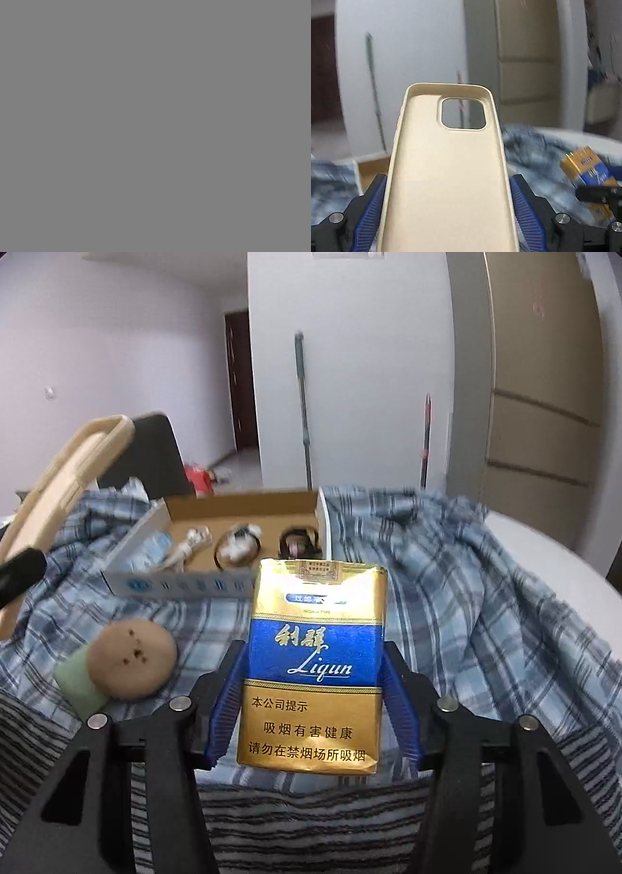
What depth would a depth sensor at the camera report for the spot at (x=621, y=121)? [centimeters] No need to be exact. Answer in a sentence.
The spot at (x=621, y=121) sits about 207 cm away.
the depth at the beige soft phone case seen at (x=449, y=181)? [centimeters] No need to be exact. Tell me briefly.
12 cm from the camera.
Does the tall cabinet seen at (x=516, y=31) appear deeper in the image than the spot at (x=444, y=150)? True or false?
True
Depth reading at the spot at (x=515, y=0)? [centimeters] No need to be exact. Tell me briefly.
103 cm.
